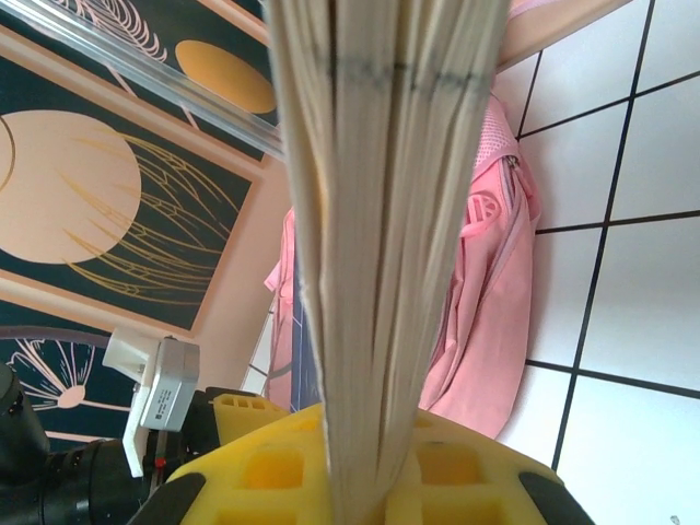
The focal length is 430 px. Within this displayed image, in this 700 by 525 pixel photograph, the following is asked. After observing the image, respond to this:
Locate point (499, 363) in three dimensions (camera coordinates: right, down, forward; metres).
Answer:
(0.103, 0.066, 0.296)

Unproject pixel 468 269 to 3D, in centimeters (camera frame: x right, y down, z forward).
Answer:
(8.9, 0.2, 32.4)

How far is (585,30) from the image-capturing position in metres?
0.372

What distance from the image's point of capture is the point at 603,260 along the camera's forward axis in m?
0.277

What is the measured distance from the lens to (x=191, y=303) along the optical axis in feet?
2.562

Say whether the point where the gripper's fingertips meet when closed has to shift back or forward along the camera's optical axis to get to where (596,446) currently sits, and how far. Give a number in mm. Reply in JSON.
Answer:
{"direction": "forward", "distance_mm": 145}

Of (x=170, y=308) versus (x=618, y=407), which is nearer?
(x=618, y=407)

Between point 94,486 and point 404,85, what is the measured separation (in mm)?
300

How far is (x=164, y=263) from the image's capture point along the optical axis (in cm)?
76.5

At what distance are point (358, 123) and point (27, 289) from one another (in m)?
0.804

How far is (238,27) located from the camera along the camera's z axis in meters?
0.589

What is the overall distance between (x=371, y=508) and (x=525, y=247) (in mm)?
295

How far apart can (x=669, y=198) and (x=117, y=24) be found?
0.770 metres

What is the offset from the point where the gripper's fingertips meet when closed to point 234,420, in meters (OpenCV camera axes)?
(-0.085, 0.076, 0.218)

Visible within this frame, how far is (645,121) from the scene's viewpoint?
0.289m

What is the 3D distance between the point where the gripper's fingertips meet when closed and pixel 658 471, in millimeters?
201

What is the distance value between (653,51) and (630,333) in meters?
0.207

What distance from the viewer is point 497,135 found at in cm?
34.3

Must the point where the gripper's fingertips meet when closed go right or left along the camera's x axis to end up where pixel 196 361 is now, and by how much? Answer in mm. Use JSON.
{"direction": "left", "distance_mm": 95}

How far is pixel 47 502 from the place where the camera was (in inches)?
9.63

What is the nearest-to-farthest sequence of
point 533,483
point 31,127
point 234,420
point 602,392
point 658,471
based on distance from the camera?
point 533,483, point 658,471, point 602,392, point 234,420, point 31,127

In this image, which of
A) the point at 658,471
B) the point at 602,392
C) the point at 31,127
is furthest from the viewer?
the point at 31,127

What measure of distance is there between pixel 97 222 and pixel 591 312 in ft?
2.417

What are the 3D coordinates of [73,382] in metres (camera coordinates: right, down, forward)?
(-0.446, 0.186, 0.692)

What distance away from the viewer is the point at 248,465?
0.218ft

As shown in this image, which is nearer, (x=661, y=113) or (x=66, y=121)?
(x=661, y=113)

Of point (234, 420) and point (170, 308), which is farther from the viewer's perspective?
point (170, 308)
